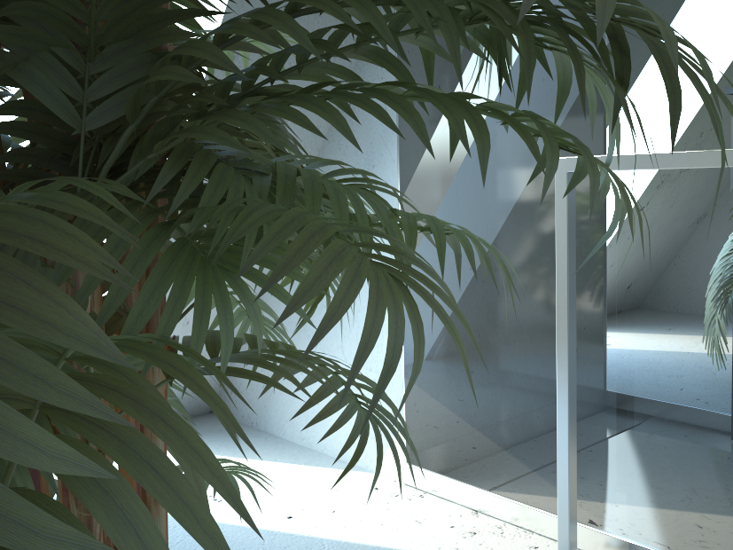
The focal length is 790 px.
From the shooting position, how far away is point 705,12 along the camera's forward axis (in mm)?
1411

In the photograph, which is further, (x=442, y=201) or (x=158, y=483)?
(x=442, y=201)

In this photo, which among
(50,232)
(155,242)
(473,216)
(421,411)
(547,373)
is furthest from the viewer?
(421,411)

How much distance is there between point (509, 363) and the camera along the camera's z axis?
185 cm

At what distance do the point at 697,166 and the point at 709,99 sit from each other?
0.98 meters

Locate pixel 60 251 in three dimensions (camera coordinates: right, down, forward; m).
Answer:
(-0.12, -0.01, 0.31)

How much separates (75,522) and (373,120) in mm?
1916

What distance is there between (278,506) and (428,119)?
1059 millimetres

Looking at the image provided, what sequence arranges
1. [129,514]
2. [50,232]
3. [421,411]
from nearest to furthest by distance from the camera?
[129,514] → [50,232] → [421,411]

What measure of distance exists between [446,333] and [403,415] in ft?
0.97

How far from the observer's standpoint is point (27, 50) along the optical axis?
539mm

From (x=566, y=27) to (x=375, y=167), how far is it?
1.63 metres

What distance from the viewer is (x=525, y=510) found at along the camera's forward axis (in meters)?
1.85

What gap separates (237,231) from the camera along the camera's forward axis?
0.42 meters

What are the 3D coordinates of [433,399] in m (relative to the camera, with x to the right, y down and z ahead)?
(0.18, 0.32, 2.05)

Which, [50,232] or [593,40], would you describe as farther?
[593,40]

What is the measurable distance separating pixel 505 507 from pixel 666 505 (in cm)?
43

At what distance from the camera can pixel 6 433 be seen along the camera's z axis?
239 mm

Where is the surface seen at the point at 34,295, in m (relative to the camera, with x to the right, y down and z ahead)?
(-0.12, 0.01, 0.30)

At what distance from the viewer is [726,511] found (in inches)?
58.2

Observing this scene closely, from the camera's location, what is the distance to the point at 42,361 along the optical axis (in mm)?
257

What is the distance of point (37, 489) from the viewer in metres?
0.66

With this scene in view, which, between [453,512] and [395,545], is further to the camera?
[453,512]
